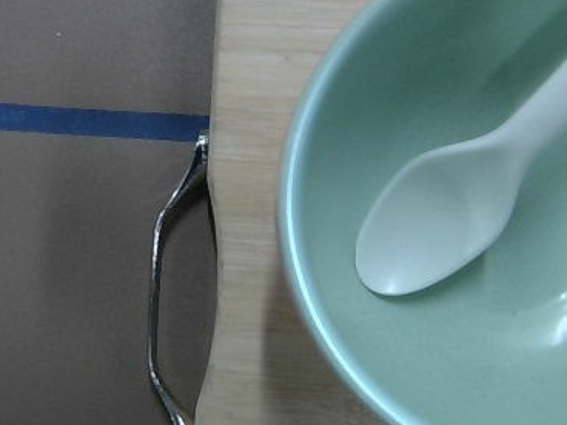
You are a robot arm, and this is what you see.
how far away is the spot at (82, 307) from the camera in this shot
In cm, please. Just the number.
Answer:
25.5
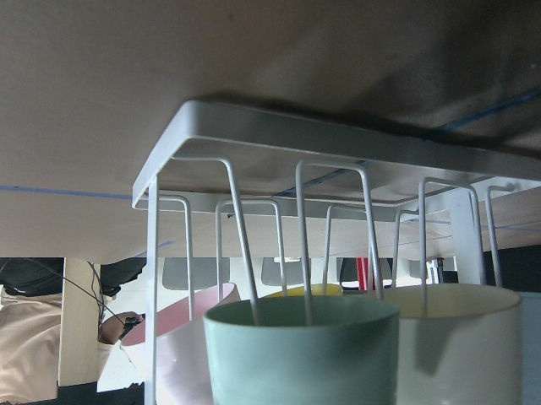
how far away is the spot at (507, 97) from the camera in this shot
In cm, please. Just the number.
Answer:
15.6
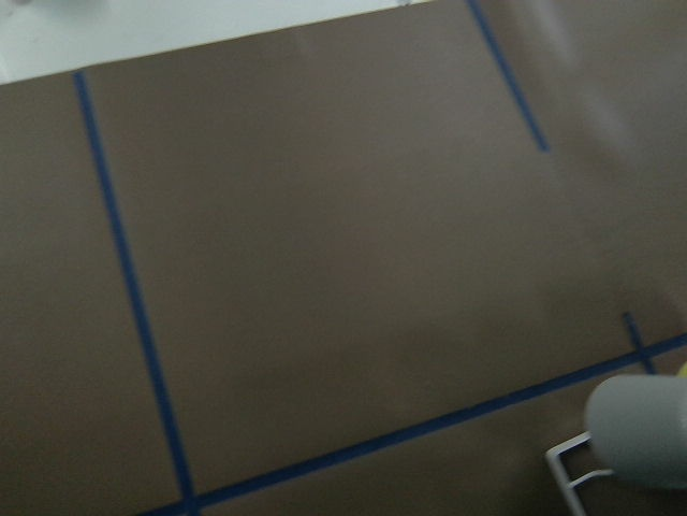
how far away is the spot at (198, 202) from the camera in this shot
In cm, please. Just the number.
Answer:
38.7
